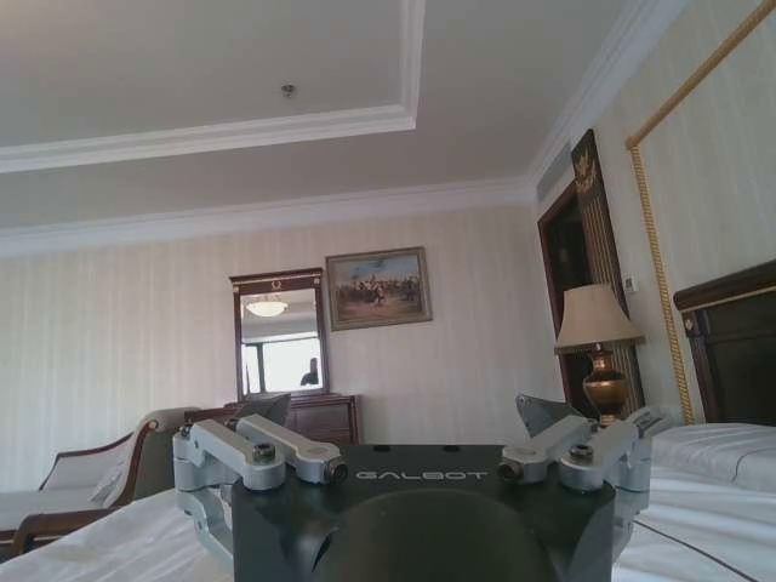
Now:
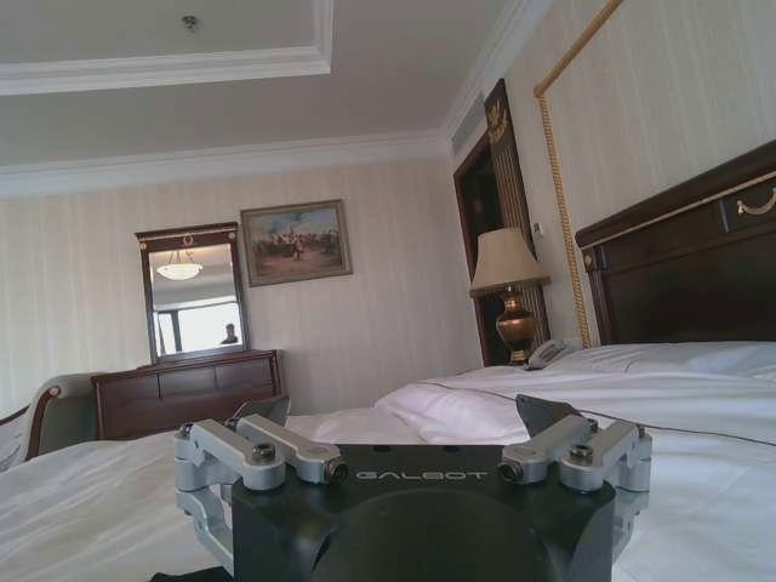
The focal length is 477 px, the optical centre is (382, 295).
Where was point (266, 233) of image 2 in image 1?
[348, 279]
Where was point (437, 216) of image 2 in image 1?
[520, 264]
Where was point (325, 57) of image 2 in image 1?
[411, 114]
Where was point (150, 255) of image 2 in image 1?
[242, 297]
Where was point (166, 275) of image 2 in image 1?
[255, 312]
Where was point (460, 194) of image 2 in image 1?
[544, 242]
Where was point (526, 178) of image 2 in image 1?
[617, 231]
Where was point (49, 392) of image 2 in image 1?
[148, 425]
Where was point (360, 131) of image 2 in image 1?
[443, 180]
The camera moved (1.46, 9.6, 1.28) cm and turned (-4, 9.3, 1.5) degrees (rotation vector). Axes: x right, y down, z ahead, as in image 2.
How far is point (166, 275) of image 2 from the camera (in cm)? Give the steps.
In image 1: (255, 312)
Lens distortion: small
Corrected for the turn = (255, 312) rotated by (4, -9.3, -1.5) degrees = (168, 283)
Disparity in y = 283 - 275 = 8 px, too small to triangulate
Depth ≈ 337.1 cm
